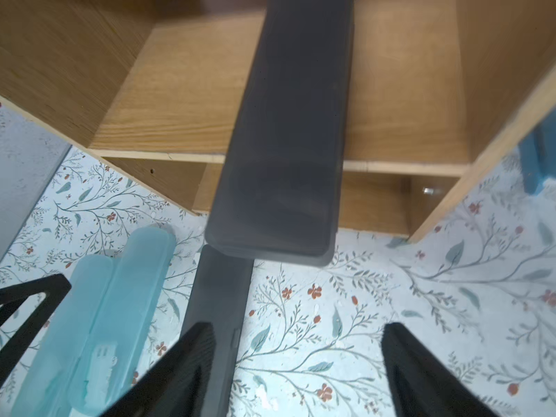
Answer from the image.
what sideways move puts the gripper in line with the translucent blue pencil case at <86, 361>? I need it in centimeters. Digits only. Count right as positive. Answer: -28.0
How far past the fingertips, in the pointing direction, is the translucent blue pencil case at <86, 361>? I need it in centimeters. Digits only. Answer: 12.5
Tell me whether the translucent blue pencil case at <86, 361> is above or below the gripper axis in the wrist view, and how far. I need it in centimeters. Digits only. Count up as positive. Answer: -22.0
